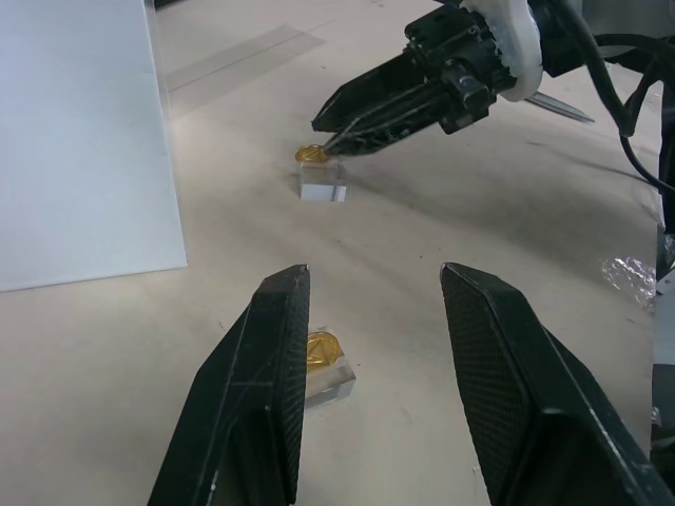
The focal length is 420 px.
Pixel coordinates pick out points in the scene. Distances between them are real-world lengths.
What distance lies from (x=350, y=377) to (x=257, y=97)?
0.271 metres

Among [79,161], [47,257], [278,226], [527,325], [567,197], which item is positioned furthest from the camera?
[567,197]

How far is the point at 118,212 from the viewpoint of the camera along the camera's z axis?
19.1 centimetres

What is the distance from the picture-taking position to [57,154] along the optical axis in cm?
16.0

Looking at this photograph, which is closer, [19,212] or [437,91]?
[19,212]

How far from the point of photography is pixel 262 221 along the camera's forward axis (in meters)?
0.259

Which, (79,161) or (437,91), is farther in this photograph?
(437,91)

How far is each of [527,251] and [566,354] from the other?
0.229 m

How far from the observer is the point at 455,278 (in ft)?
0.305

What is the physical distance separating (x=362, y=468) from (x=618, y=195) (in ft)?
1.016

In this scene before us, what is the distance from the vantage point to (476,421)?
8.0 cm

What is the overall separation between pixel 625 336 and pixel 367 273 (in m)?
0.156

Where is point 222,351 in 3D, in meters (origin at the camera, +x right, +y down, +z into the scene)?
(-0.019, 0.017, 0.070)

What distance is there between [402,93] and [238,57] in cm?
24.2

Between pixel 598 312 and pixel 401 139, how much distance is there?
15.9cm

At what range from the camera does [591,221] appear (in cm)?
30.9

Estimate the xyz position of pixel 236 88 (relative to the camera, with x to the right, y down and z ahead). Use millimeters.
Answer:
(-89, -146, 365)

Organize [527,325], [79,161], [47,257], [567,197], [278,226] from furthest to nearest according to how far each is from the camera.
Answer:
[567,197]
[278,226]
[47,257]
[79,161]
[527,325]

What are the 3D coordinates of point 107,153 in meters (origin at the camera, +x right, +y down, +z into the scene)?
(-0.093, -0.040, 0.166)

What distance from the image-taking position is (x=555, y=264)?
27.3cm

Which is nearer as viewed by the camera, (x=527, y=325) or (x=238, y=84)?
(x=527, y=325)

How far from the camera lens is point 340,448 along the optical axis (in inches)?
6.88

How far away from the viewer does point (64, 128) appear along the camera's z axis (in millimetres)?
153
